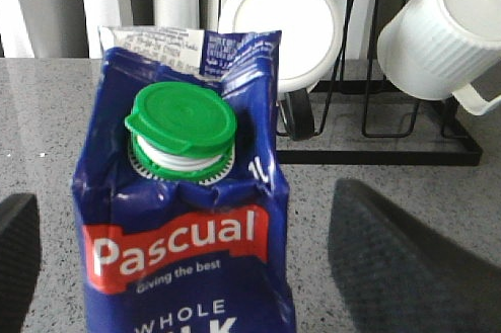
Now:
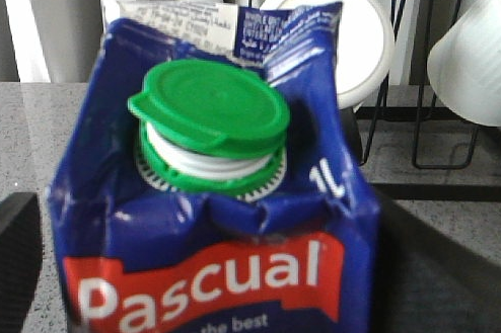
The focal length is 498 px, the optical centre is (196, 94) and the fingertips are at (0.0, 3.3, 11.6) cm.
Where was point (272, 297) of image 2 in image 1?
[223, 248]
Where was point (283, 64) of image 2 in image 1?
[235, 81]
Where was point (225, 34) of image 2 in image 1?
[193, 55]
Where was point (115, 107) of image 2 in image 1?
[113, 119]
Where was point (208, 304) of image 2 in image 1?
[179, 253]
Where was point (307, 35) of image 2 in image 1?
[253, 61]
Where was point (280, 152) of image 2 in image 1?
[230, 149]
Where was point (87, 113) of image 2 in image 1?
[94, 125]
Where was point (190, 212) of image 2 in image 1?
[167, 193]
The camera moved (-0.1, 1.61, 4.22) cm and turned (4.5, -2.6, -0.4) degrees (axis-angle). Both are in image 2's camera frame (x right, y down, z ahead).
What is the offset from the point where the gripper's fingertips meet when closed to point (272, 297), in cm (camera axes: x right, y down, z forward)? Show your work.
Match in image 1: (223, 248)
Lens distortion: small
Without the rotation = (223, 248) rotated by (-4.5, 2.6, 0.4) degrees = (246, 293)
Shift in x = 246 - 272 = -26 px
Pixels from centre = 246 - 196 = 50 px
Depth = (focal length × move right - pixels from centre × move ahead) / shift = (498 × (-0.1) - 50 × 4.22) / (-26) = (-49.8 - 211) / (-26) = -260.8 / (-26) = 10.0 cm
Right of the camera = (x - centre x) × depth / focal length = (272 - 196) × 10.0 / 498 = 1.5 cm
Down from the camera = (y - centre y) × depth / focal length = (297 - 94) × 10.0 / 498 = 4.1 cm
From the fingertips = (right, down, depth) - fingertips = (1.5, 4.1, 10.0) - (0.0, 3.3, 11.6) = (1.5, 0.8, -1.6) cm
Between the fingers? yes
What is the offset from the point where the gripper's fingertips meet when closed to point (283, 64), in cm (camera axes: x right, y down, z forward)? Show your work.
Match in image 1: (235, 81)
Lens distortion: small
Without the rotation = (235, 81) rotated by (-4.5, 2.6, 0.4) degrees = (258, 121)
Shift in y = 121 - 64 = 57 px
Pixels from centre = 121 - 94 = 27 px
Depth = (focal length × move down - pixels from centre × move ahead) / shift = (498 × 1.61 - 27 × 4.22) / 57 = (801.78 - 113.94) / 57 = 687.84 / 57 = 12.1 cm
Right of the camera = (x - centre x) × depth / focal length = (283 - 196) × 12.1 / 498 = 2.1 cm
Down from the camera = (y - centre y) × depth / focal length = (64 - 94) × 12.1 / 498 = -0.7 cm
From the fingertips = (right, down, depth) - fingertips = (2.1, -0.7, 12.1) - (0.0, 3.3, 11.6) = (2.1, -4.0, 0.5) cm
Between the fingers? no
